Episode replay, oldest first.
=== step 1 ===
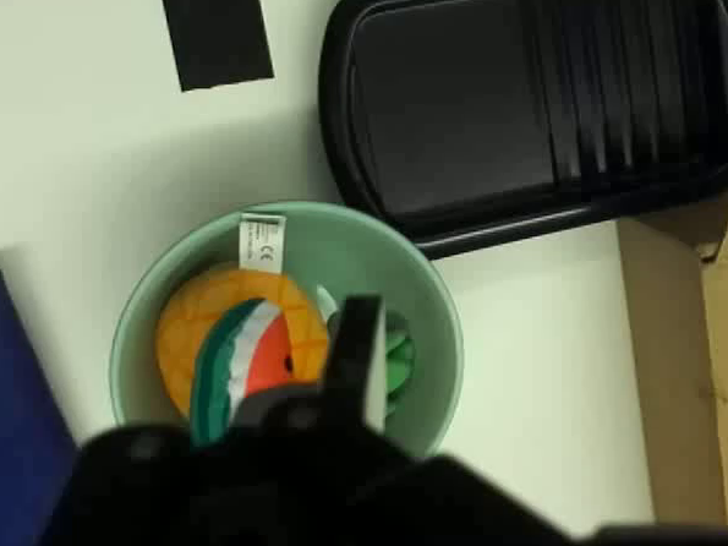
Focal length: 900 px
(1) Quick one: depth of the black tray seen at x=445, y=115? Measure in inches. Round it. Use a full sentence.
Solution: Measured from the camera, the black tray seen at x=445, y=115 is 20 in away.
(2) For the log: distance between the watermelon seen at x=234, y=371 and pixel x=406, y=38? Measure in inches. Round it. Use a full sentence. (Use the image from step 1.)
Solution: The watermelon seen at x=234, y=371 and pixel x=406, y=38 are 8 in apart.
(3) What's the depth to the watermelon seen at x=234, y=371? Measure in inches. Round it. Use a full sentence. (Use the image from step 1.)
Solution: The z-distance from the camera to the watermelon seen at x=234, y=371 is 16 in.
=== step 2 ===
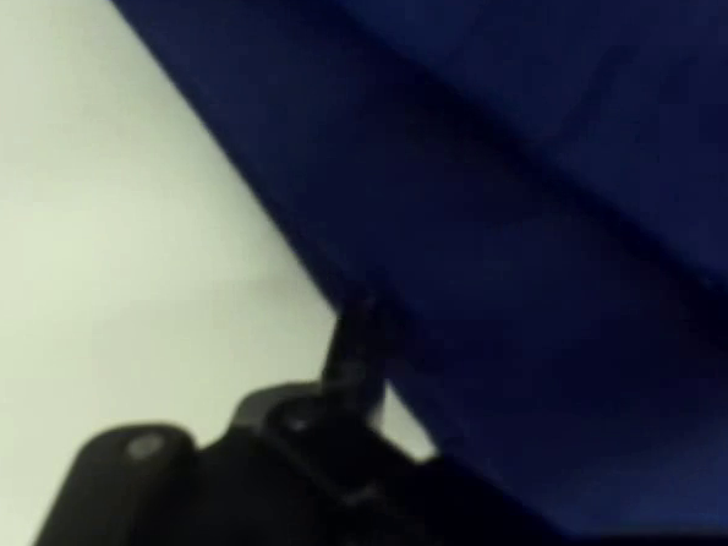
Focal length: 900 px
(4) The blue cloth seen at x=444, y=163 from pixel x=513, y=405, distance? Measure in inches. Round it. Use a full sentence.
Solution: The straight-line distance between the blue cloth seen at x=444, y=163 and pixel x=513, y=405 is 2 in.
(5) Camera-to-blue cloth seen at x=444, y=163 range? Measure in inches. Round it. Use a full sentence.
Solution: Along the camera's viewing axis, the blue cloth seen at x=444, y=163 is 6 in out.
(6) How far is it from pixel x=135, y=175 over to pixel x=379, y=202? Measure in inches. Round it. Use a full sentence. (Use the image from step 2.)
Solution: The estimated distance from pixel x=379, y=202 to pixel x=135, y=175 is 2 in.
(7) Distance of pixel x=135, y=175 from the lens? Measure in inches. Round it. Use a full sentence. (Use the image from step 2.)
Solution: Pixel x=135, y=175 has a depth from the camera of 7 in.
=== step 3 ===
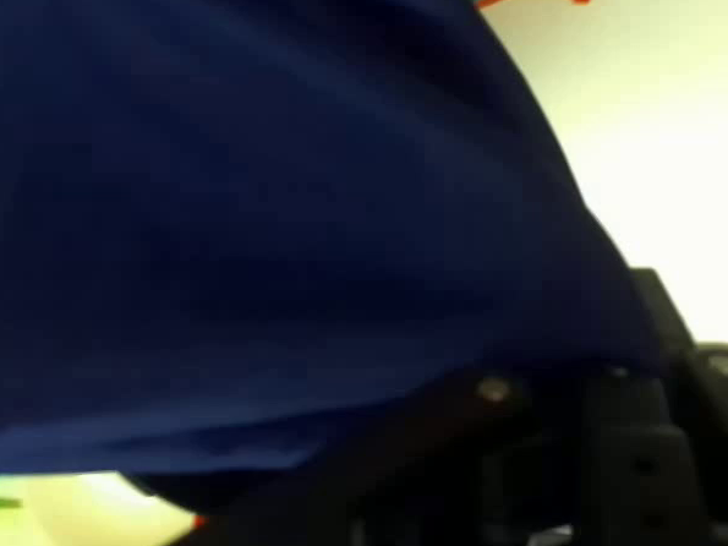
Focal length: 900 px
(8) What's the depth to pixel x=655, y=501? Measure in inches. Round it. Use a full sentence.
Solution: In camera coordinates, pixel x=655, y=501 has a depth of 4 in.
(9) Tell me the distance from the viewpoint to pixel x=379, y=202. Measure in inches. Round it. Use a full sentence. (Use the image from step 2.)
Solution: In camera coordinates, pixel x=379, y=202 has a depth of 6 in.
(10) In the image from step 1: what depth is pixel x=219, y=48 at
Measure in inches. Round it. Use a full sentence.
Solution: Pixel x=219, y=48 sits 19 in from the camera.
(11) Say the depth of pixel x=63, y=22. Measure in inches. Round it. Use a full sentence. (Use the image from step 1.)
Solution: As far as I can tell, pixel x=63, y=22 is 19 in from the camera.
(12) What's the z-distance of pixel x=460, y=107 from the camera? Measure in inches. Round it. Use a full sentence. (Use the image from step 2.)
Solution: The distance between the lens and pixel x=460, y=107 is 6 in.
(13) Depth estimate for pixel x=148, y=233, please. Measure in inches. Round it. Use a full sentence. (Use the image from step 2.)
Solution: In camera coordinates, pixel x=148, y=233 has a depth of 7 in.
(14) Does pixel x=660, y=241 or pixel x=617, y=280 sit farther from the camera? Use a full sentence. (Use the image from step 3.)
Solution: Of pixel x=660, y=241 and pixel x=617, y=280, the more remote from the camera is pixel x=660, y=241.
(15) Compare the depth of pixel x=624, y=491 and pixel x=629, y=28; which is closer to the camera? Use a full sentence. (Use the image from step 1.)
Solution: Between pixel x=624, y=491 and pixel x=629, y=28, the one more in the foreground is pixel x=629, y=28.
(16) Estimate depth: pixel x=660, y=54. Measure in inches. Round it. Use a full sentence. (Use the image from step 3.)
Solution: In camera coordinates, pixel x=660, y=54 has a depth of 13 in.
